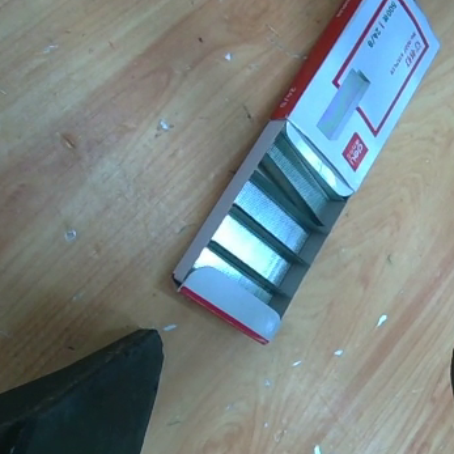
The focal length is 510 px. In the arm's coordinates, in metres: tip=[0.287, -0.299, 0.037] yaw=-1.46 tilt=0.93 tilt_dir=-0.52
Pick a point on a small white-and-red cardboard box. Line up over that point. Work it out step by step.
Small white-and-red cardboard box: pixel (250, 255)
Where the gripper would land: (263, 331)
Offset right in the image ≈ -0.003 m
Offset up in the image ≈ 0.025 m
Image right, in the arm's axes = (cos(yaw), sin(yaw)) = (cos(-1.46), sin(-1.46)) = (0.111, -0.994)
Image up, in the arm's axes = (-sin(yaw), cos(yaw)) = (0.994, 0.111)
Move = offset right × image right + offset up × image up = -0.003 × (0.111, -0.994) + 0.025 × (0.994, 0.111) = (0.025, 0.006) m
Target = tip + move = (0.287, -0.299) + (0.025, 0.006) = (0.312, -0.293) m
Distance to move = √(0.025² + 0.006²) = 0.026 m
Already lined up (within 0.02 m)? 0.026 ≥ 0.02, so no
